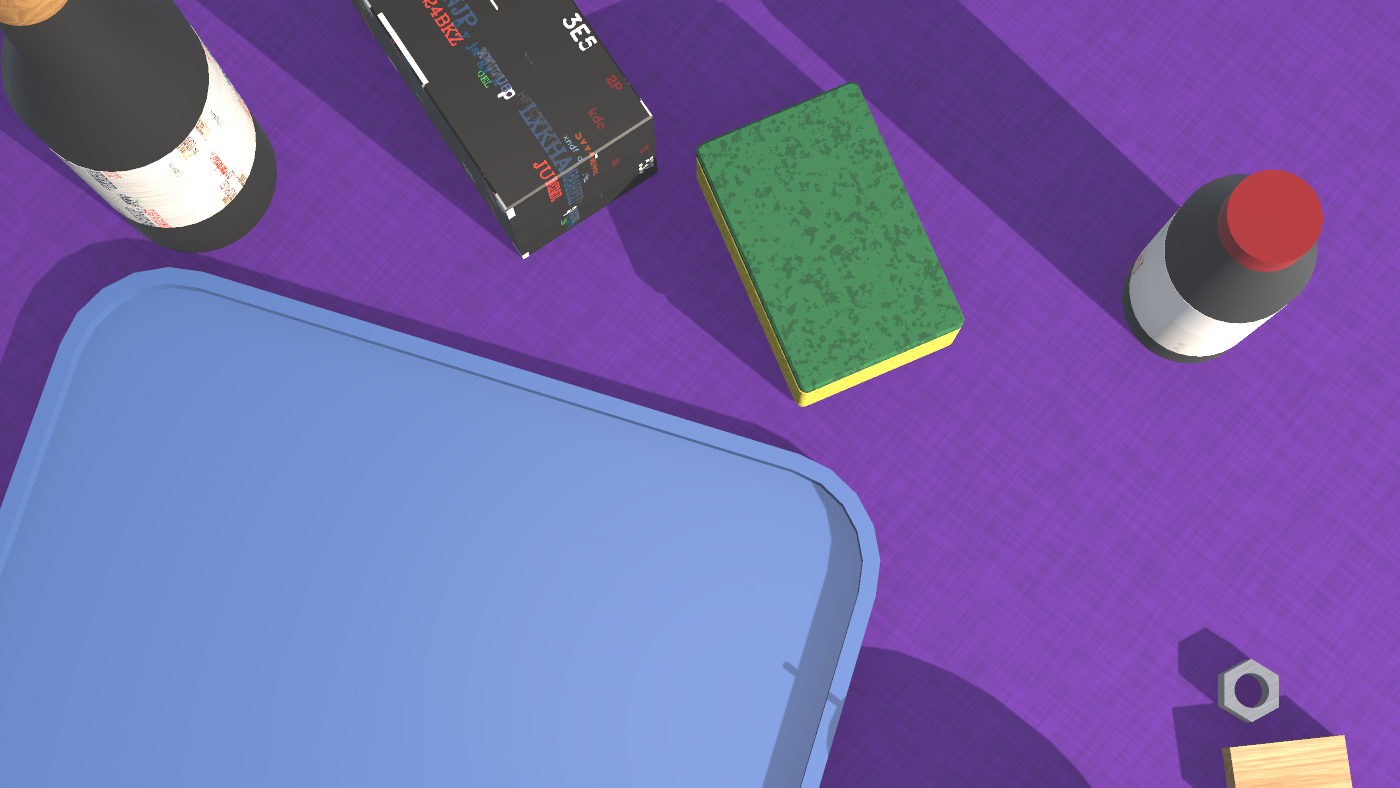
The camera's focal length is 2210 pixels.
I want to know how far the point at (498, 532) is from the camera. (Unit: mm) Answer in a sentence.
It's 801 mm away.

Estimate how far from the lens the sponge at (827, 243) is. (Unit: mm) Tell me briefly.
Close to 782 mm.

I want to know how far the bottle at (1223, 265) is from the camera. (Unit: mm) Tell me briefly.
Estimated at 711 mm.

What is the depth value of the nut at (1265, 682) (mm)? Answer in a sentence.
I'd say 786 mm.

Distance between the bottle at (1223, 265) and the nut at (1265, 682) please
(Unit: mm) Answer in a sentence.
I get 166 mm.

